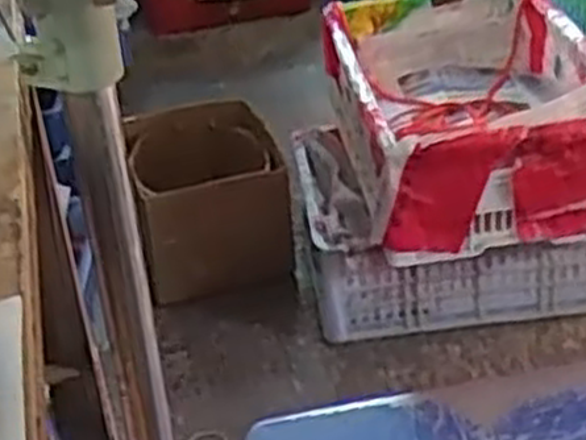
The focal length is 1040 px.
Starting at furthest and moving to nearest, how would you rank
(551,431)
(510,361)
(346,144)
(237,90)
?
(237,90) > (346,144) > (510,361) > (551,431)

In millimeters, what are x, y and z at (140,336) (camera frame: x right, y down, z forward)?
(-126, 96, 855)

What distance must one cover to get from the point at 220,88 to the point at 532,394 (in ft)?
4.647

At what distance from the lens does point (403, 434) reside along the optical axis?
1172mm

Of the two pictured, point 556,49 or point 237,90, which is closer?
point 556,49

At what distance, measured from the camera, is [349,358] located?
4.993 ft

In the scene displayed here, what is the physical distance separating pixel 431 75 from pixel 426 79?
19mm

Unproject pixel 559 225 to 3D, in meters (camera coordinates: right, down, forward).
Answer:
(0.340, 0.007, 1.349)

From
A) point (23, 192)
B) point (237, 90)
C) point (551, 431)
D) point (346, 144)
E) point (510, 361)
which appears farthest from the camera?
point (237, 90)

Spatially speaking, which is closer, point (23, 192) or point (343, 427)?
point (23, 192)

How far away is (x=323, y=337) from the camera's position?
1.551m

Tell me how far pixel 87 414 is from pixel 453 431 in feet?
1.369

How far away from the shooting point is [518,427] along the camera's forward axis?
1.166 metres

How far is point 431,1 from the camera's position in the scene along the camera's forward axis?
165.0 centimetres

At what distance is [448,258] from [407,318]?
15.4 cm

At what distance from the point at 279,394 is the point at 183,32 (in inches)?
57.02

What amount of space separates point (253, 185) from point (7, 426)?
3.651ft

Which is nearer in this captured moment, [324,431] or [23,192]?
[23,192]

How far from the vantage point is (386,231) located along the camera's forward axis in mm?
1315

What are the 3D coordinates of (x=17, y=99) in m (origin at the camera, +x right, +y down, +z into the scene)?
(-0.198, -0.087, 0.740)

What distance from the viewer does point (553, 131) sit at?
1.250 m

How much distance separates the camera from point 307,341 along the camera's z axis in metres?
1.563

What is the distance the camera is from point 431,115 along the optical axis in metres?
1.521
